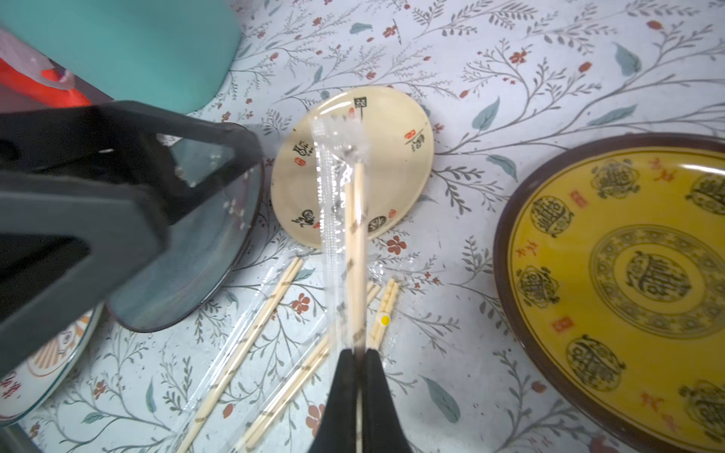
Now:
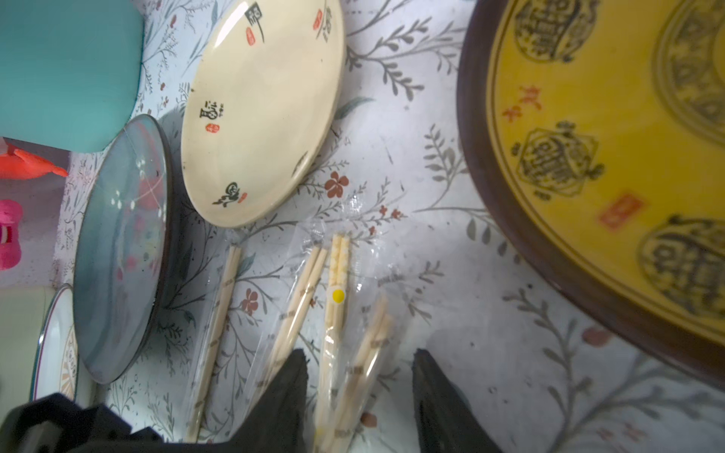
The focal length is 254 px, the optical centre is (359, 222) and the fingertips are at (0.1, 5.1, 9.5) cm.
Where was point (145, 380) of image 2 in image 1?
[163, 340]
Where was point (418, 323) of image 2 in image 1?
[436, 354]
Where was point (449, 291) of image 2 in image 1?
[461, 340]
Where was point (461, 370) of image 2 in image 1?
[459, 390]
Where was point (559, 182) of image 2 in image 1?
[536, 298]
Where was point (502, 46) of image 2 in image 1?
[523, 214]
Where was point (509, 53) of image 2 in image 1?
[526, 219]
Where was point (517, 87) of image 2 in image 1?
[526, 239]
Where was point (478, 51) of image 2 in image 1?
[512, 212]
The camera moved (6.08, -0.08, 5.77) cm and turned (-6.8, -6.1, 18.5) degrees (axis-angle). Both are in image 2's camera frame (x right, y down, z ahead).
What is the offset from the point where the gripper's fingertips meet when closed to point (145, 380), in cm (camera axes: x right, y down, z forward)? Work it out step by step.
In image 1: (163, 340)
Lens distortion: small
Corrected for the turn = (163, 340) rotated by (6.8, 6.1, -18.5) degrees = (248, 344)
Disparity in x = 248 - 145 = 103 px
Pixels from centre = 248 - 359 = -111 px
Depth = (focal length * move right - pixels from centre * move ahead) / disparity = (254 * 6.08 - (-111) * 5.77) / 103 = (1544.32 - (-640.47)) / 103 = 2184.79 / 103 = 21.2 cm
Right of the camera ≈ -17.9 cm
Down from the camera ≈ 12.4 cm
From the fingertips = (right, down, depth) - fingertips = (-17.9, 12.4, 21.2) - (0.1, 5.1, 9.5) = (-18.0, 7.3, 11.7) cm
Between the fingers? no
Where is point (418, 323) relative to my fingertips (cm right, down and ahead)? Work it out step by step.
In image 1: (436, 354)
Lens distortion: small
Corrected for the turn = (436, 354) rotated by (6.8, 6.1, -18.5) degrees = (496, 289)
Disparity in x = 496 - 418 = 78 px
Pixels from centre = 496 - 359 = 137 px
Depth = (focal length * move right - pixels from centre * move ahead) / disparity = (254 * 6.08 - 137 * 5.77) / 78 = (1544.32 - 790.49) / 78 = 753.83 / 78 = 9.7 cm
Right of the camera ≈ 2.2 cm
Down from the camera ≈ 3.6 cm
From the fingertips = (right, down, depth) - fingertips = (2.2, 3.6, 9.7) - (0.1, 5.1, 9.5) = (2.1, -1.5, 0.2) cm
Between the fingers? maybe
